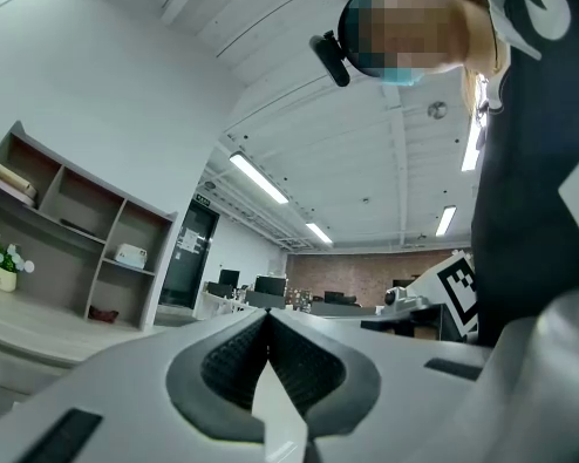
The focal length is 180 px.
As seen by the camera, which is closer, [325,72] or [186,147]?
[186,147]

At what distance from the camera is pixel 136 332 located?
56.5 cm

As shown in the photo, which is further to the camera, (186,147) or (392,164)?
(392,164)

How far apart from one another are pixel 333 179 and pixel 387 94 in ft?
5.553

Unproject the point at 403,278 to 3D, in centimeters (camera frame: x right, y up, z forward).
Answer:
(319.5, -130.9, 452.6)

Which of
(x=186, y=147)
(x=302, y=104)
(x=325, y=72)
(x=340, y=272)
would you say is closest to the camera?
(x=186, y=147)

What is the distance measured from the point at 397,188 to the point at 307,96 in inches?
85.85

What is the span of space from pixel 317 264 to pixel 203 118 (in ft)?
17.751

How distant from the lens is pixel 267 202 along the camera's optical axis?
12.849 ft

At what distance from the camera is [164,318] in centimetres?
287.2

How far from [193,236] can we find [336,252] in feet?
13.773

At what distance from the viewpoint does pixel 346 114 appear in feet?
5.969

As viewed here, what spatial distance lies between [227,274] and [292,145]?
297.9 cm

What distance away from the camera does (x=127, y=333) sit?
51.0 cm

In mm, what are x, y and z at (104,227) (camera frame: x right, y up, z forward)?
(-875, 8, 584)

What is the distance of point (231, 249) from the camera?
4.650 metres

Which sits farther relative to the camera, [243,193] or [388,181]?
[243,193]

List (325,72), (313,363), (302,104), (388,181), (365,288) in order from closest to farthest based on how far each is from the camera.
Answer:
(313,363) < (325,72) < (302,104) < (388,181) < (365,288)

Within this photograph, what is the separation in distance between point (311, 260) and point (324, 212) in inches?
95.99

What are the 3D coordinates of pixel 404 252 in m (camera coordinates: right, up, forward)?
(3.346, -0.622, 4.752)

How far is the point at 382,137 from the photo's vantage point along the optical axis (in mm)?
2022

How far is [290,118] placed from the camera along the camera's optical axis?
1.971m

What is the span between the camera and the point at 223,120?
1297 mm
